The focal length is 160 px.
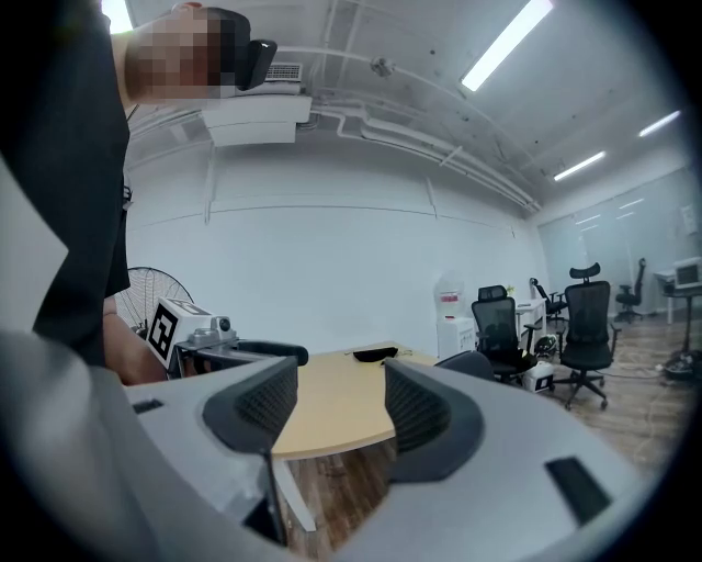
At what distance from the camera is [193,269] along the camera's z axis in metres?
1.239

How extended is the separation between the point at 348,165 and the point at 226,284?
1.850 m

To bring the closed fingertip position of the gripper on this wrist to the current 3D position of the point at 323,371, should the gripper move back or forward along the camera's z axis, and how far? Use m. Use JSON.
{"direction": "forward", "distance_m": 0.932}

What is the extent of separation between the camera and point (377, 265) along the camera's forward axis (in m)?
1.651

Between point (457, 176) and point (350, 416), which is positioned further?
point (457, 176)

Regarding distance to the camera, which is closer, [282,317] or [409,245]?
[282,317]

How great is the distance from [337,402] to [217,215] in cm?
181.8

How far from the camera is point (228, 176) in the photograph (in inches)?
55.27

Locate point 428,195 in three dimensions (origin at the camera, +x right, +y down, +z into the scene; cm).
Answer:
(120.8, -116.9, 200.0)

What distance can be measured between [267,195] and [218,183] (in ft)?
1.932

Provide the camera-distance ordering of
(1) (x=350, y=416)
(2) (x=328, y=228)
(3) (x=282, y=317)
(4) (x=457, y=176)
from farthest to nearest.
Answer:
1. (4) (x=457, y=176)
2. (2) (x=328, y=228)
3. (3) (x=282, y=317)
4. (1) (x=350, y=416)

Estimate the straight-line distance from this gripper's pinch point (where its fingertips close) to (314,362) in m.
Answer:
1.272

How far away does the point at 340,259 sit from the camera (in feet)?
5.142

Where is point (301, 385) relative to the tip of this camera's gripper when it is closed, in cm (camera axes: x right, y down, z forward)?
(-22.7, 56.6, 75.6)

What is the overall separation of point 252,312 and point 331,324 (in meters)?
0.707

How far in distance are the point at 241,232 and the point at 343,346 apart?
142.8 centimetres

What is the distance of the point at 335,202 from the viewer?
64.25 inches

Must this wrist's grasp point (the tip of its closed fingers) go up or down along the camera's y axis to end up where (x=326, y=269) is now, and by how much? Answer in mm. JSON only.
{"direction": "up", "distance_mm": 152}

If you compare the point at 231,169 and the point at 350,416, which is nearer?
the point at 350,416

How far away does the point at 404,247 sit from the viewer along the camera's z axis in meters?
1.760

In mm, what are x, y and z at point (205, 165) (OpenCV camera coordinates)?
(-1546, -1315, 1341)

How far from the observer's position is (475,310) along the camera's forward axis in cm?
161.2

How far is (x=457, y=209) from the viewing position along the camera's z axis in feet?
6.999

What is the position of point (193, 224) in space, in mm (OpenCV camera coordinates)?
(-1458, -552, 1272)

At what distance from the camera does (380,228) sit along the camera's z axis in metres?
1.717

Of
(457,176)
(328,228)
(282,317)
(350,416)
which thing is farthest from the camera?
(457,176)

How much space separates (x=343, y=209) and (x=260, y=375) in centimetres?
176.2
